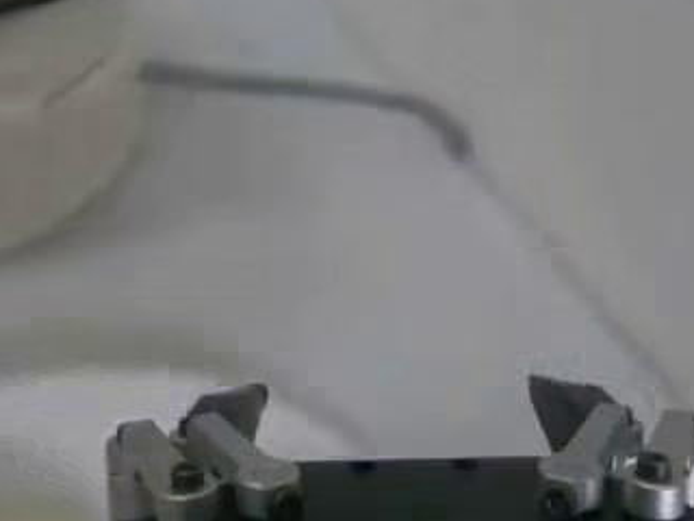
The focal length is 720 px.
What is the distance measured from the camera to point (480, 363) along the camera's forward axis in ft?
1.374

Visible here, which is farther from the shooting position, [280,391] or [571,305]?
[571,305]

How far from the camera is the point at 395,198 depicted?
502 millimetres

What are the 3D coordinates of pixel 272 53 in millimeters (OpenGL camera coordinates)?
(-60, 169, -582)

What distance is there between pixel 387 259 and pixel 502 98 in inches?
5.38

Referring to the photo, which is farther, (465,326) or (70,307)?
(465,326)

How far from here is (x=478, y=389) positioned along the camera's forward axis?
40.5 cm

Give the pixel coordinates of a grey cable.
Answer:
(313, 90)

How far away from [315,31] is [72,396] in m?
0.401

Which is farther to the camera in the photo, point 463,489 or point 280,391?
point 280,391

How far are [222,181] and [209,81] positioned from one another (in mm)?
110

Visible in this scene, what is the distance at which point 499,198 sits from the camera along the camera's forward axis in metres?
0.509

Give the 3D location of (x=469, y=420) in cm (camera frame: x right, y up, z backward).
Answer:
(6.7, -8.7, -38.9)

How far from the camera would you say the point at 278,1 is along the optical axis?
630 millimetres

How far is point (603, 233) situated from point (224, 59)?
0.315 m

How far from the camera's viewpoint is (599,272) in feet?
1.500

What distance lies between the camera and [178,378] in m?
0.356

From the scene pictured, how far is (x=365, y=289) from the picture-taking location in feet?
1.434
